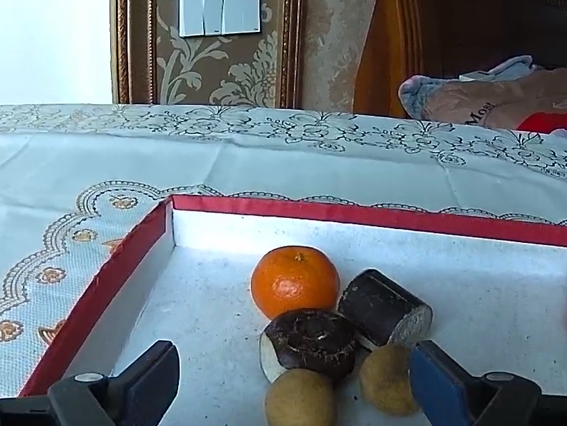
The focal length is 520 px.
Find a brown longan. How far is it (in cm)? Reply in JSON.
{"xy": [301, 406], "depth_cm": 18.1}
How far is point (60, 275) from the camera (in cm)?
28.1
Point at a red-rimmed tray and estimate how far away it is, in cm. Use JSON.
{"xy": [107, 278], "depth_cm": 23.1}
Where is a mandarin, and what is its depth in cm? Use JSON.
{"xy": [295, 282], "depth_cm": 24.0}
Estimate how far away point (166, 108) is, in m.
0.605
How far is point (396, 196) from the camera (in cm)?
40.9
